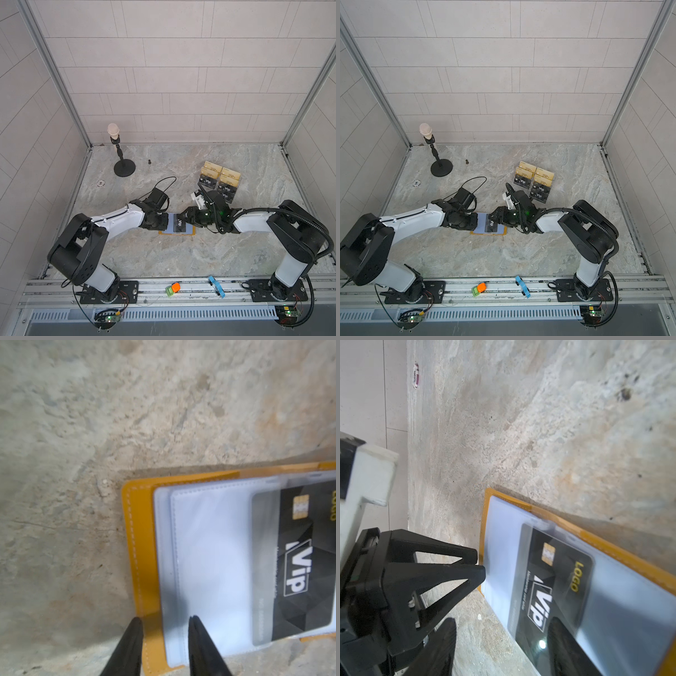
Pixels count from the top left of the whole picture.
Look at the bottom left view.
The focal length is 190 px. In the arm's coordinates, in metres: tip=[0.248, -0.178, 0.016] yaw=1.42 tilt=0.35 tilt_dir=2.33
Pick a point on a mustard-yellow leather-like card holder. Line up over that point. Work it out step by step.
Mustard-yellow leather-like card holder: pixel (138, 544)
Going straight down, the gripper lands at: (165, 619)
Error right in the image ≈ -0.013 m
Error up in the image ≈ 0.038 m
Image right, in the arm's axes = (cos(yaw), sin(yaw)) = (cos(1.42), sin(1.42)) = (0.150, 0.989)
Image up, in the arm's axes = (-sin(yaw), cos(yaw)) = (-0.989, 0.150)
Move = error right × image right + error up × image up = -0.013 × (0.150, 0.989) + 0.038 × (-0.989, 0.150) = (-0.040, -0.007) m
New position = tip + move = (0.248, -0.178) + (-0.040, -0.007) = (0.208, -0.185) m
Distance to move = √((-0.040)² + (-0.007)²) = 0.041 m
Already lined up (within 0.02 m)? 0.041 ≥ 0.02, so no
